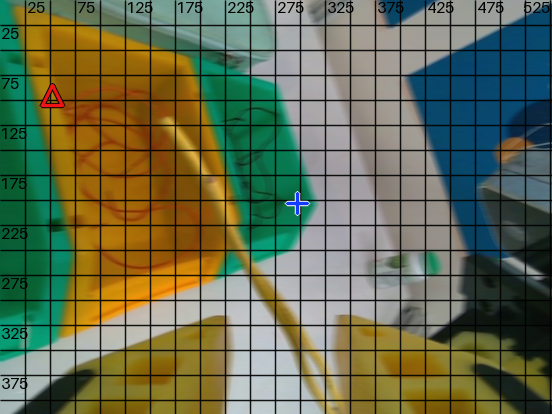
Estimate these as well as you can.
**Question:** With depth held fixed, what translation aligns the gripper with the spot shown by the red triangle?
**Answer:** 4.8in left and 1.9in up

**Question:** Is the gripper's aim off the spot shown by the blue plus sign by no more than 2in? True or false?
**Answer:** false

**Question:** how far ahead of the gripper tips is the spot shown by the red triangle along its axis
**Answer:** 4.6in

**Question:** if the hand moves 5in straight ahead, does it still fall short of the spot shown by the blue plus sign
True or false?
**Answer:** true

